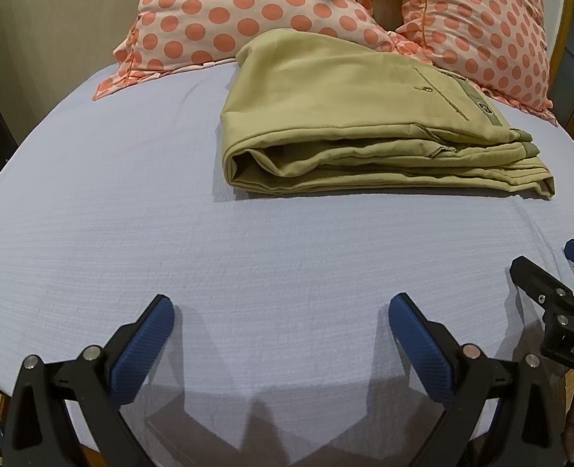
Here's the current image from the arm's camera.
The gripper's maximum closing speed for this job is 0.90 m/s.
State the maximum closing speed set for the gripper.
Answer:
The maximum closing speed is set to 0.90 m/s.
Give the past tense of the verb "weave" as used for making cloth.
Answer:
The past tense of "weave" is "wove".
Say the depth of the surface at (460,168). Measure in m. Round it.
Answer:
0.16
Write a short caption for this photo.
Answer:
Folded olive cloth on a bed
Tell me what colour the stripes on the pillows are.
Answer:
The pillows don't have stripes; they have orange polka dots.
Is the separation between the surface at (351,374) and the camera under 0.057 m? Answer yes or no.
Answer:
no
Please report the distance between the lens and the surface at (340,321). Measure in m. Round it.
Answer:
0.11
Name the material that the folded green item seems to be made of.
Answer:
Soft woven fabric
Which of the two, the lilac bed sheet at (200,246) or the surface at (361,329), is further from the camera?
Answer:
lilac bed sheet at (200,246)
